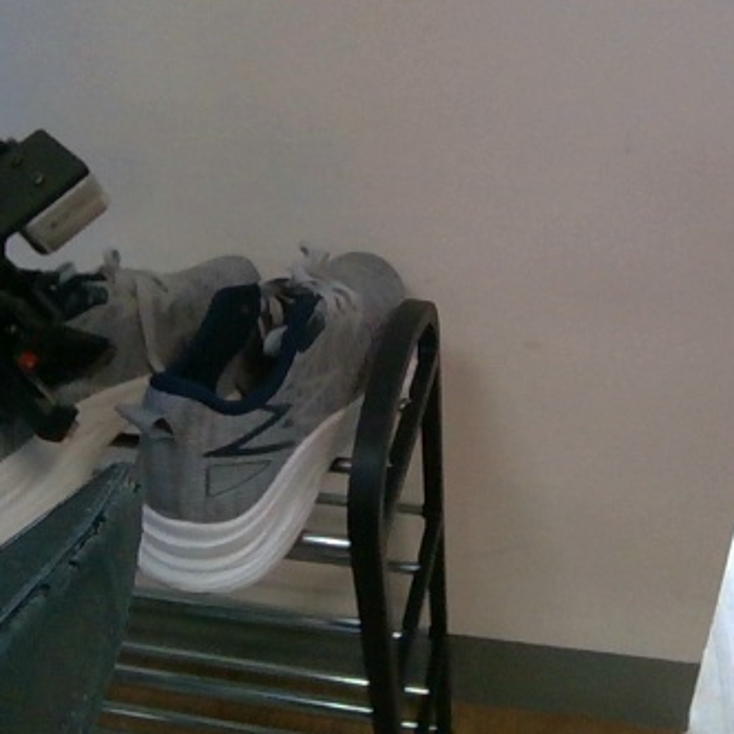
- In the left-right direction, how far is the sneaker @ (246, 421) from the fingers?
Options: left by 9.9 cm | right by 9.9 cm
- left by 9.9 cm
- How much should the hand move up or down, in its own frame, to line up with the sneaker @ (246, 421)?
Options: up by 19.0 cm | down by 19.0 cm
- down by 19.0 cm
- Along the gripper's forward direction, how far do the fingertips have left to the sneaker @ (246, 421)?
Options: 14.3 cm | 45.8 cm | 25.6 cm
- 25.6 cm
